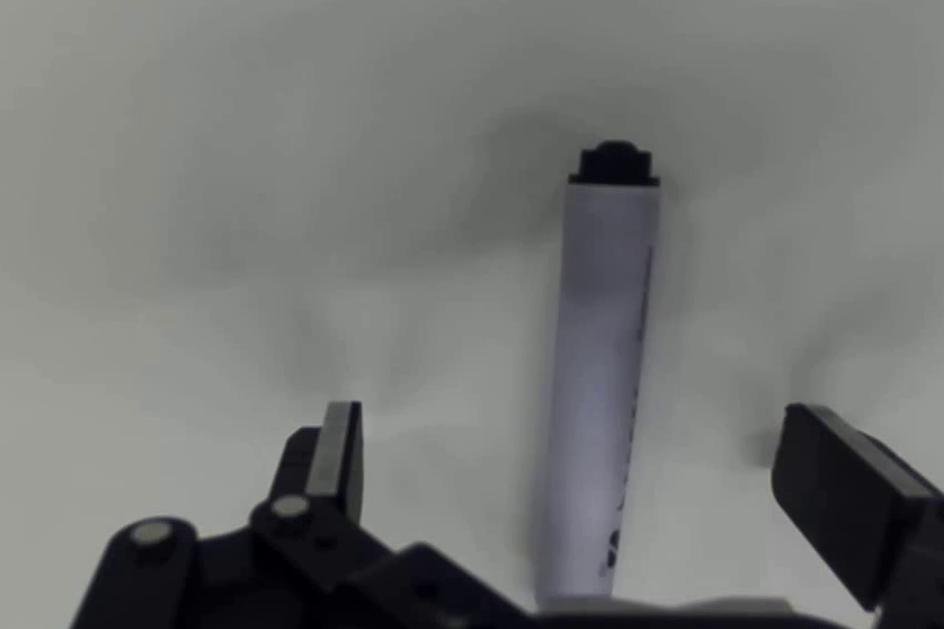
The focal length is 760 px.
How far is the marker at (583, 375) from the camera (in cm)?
14.4
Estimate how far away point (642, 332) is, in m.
0.145
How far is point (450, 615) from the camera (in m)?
0.086
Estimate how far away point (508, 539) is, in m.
0.169
